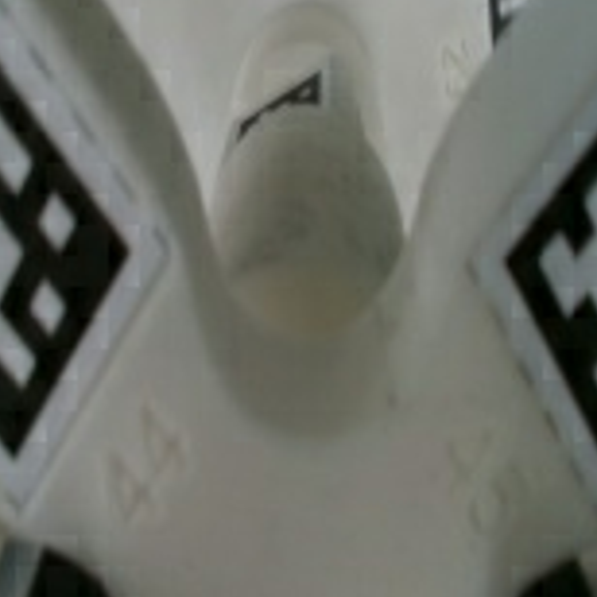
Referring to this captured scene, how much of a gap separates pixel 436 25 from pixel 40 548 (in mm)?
134

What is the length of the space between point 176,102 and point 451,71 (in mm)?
79

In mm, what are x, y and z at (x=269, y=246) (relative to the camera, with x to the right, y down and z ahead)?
(-4, -4, 92)

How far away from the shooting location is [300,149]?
10.9cm

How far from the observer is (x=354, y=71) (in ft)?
0.501

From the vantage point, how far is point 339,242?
9.2cm

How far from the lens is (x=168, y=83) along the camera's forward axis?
0.176 metres

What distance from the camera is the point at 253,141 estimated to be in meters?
0.118

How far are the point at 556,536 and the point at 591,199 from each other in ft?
0.080

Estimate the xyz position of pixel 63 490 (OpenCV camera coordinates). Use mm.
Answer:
(-26, 12, 68)

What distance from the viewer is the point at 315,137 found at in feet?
0.371

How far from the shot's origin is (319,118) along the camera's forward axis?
0.393 ft

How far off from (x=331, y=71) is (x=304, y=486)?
82 millimetres

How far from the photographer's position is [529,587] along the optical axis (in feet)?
0.241

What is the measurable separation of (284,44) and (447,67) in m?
0.049

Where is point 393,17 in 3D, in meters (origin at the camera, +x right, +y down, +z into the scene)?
(0.026, -0.044, 0.170)

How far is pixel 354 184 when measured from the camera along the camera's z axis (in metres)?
0.106
